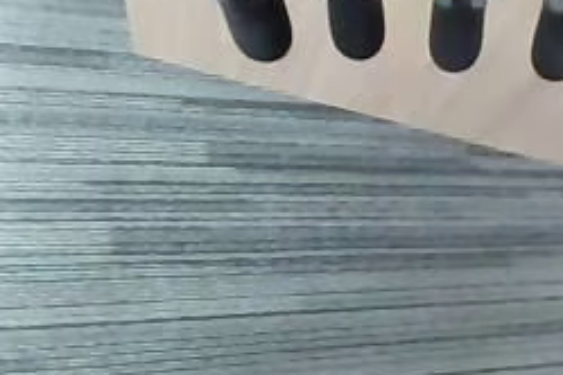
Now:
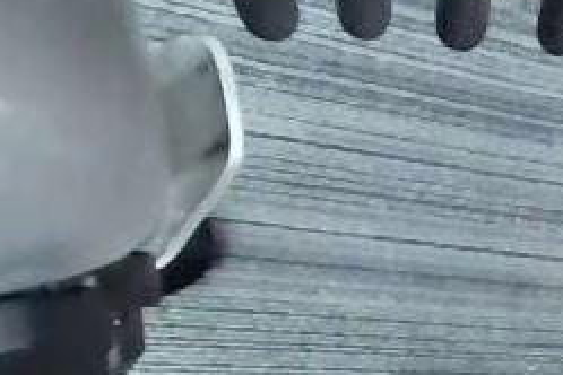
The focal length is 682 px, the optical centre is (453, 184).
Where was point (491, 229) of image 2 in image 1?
[467, 352]
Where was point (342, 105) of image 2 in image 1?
[326, 273]
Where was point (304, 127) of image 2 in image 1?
[297, 299]
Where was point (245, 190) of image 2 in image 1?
[255, 365]
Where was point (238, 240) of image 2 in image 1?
out of view
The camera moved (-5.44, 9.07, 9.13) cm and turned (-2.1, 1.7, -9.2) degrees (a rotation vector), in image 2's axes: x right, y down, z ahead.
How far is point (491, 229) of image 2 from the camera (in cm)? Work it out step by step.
In image 1: (467, 352)
Lens distortion: small
Without the rotation = (467, 352) rotated by (2.1, -1.7, 9.2) degrees = (422, 324)
Parallax in y = 324 - 229 = 95 px
Pixels from centre = 324 - 184 = 140 px
Depth = (focal length * move down - pixels from centre * move ahead) / parallax = (682 * 9.07 - 140 * 9.13) / 95 = (6185.74 - 1278.2) / 95 = 4907.54 / 95 = 51.7 cm
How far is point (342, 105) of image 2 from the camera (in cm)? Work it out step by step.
In image 1: (326, 273)
Lens distortion: small
Without the rotation = (326, 273) rotated by (2.1, -1.7, 9.2) degrees = (295, 225)
Parallax in y = 225 - 105 = 120 px
Pixels from centre = 225 - 184 = 41 px
Depth = (focal length * move down - pixels from centre * move ahead) / parallax = (682 * 9.07 - 41 * 9.13) / 120 = (6185.74 - 374.33) / 120 = 5811.41 / 120 = 48.4 cm
